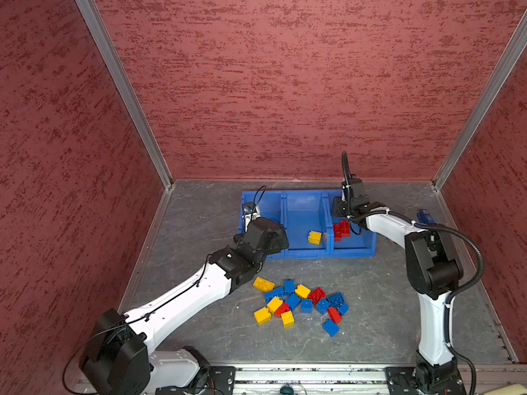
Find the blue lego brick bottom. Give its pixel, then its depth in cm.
(329, 325), 85.6 cm
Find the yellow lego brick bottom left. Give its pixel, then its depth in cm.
(262, 316), 85.2 cm
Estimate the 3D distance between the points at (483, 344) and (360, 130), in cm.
79.0
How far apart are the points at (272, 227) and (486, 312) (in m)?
0.79
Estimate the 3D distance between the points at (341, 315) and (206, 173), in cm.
80.5
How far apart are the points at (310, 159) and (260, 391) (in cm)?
82.5
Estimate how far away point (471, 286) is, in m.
0.53
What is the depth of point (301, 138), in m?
1.09
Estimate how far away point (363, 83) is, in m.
0.92
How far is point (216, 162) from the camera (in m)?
1.20
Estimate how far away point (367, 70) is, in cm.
88.8
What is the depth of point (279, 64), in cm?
87.6
